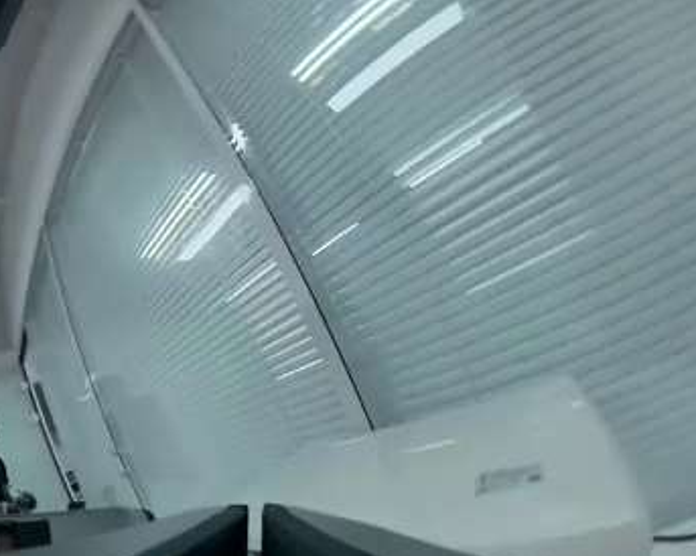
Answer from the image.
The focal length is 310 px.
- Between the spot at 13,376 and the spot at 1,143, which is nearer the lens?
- The spot at 1,143
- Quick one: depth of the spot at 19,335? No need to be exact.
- 1567 millimeters
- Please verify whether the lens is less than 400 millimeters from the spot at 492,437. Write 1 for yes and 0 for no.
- 1
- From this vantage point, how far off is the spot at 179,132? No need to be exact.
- 626 millimeters
